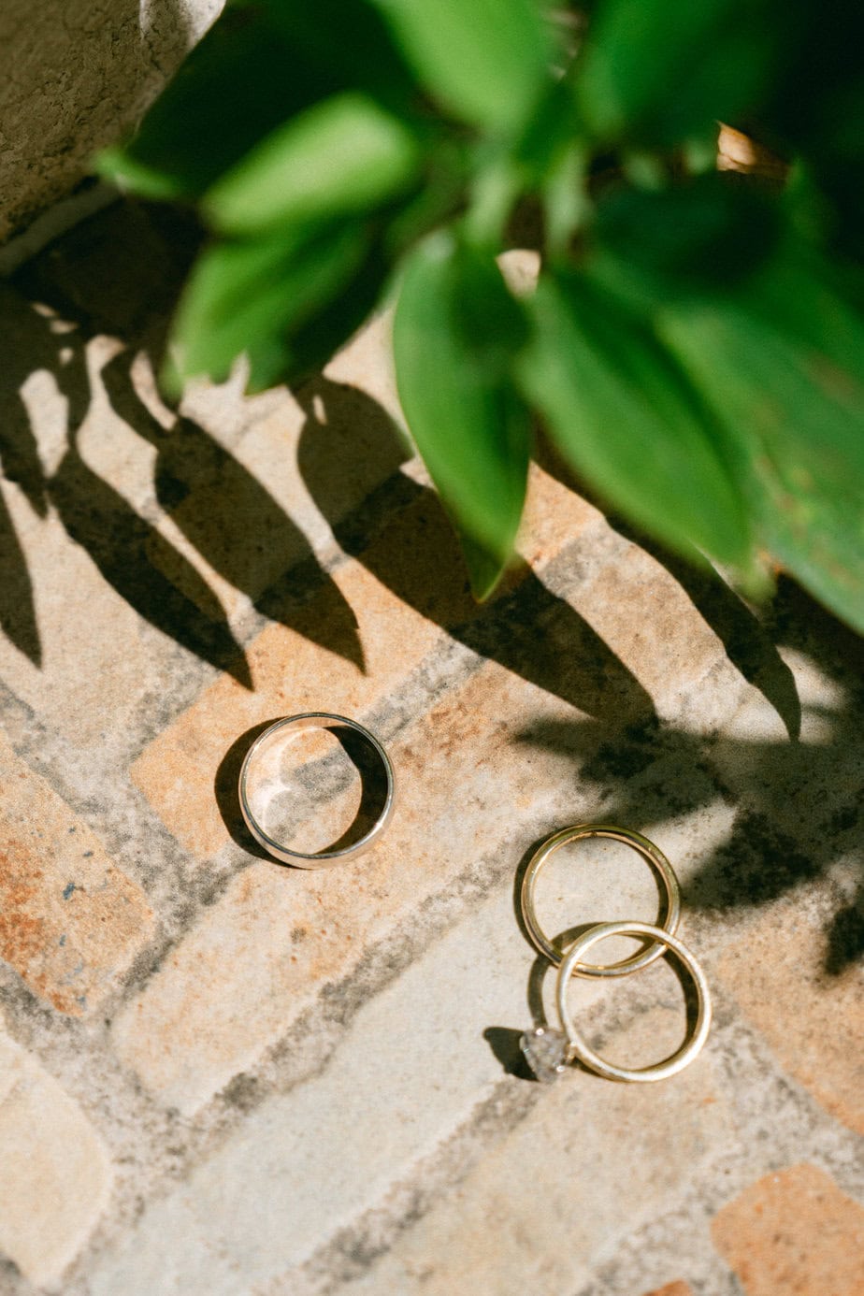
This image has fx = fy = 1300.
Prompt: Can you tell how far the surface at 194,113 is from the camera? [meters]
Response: 0.127 m

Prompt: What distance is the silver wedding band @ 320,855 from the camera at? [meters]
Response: 0.174 m

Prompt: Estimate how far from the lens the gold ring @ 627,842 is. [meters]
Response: 0.176 m

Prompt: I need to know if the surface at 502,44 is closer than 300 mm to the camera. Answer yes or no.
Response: Yes

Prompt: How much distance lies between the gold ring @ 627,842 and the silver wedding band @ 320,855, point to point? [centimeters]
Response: 4.2 cm

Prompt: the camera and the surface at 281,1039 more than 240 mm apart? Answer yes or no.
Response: No

